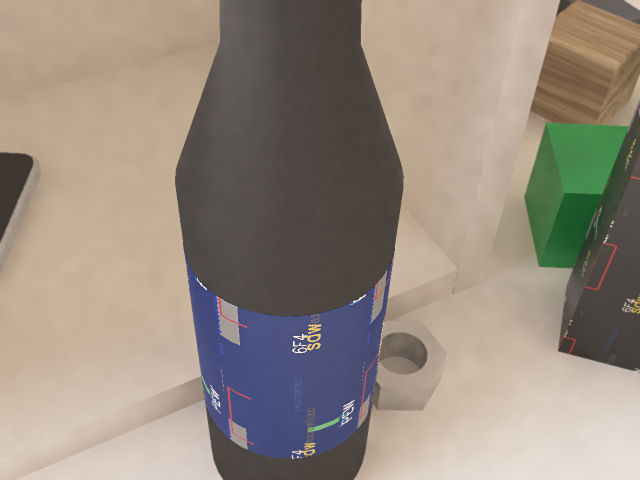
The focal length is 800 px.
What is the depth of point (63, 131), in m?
0.408
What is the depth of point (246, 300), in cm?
20.5
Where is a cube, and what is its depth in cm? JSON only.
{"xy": [587, 66], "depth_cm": 41.7}
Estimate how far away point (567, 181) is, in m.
0.347
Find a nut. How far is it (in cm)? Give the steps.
Pixel: (418, 352)
Endpoints: (405, 409), (418, 321)
Size in pixels = sqrt((418 - 405)^2 + (409 - 321)^2) = 89 px
True size ≈ 3.6 cm
Depth = focal length * true size / size in pixels = 800 * 3.6 / 89 = 32.4 cm
